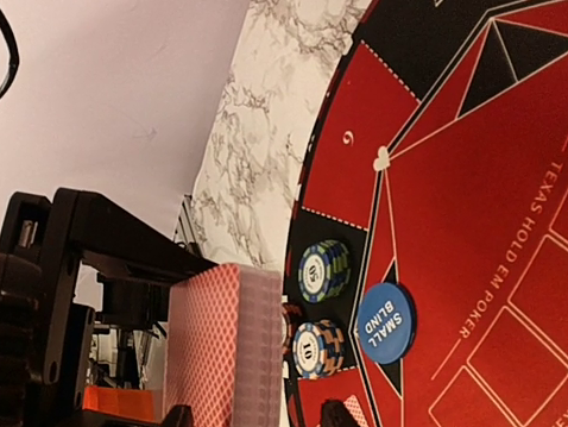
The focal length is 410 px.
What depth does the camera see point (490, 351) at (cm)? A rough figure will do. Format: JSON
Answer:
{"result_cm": 17}
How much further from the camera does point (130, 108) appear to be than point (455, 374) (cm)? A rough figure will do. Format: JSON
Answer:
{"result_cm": 41}
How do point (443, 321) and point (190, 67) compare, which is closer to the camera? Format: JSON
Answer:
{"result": "point (443, 321)"}
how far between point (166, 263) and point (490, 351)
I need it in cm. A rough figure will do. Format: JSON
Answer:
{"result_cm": 15}
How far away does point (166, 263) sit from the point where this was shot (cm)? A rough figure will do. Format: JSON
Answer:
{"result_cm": 15}
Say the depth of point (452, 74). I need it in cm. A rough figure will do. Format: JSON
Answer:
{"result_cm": 21}
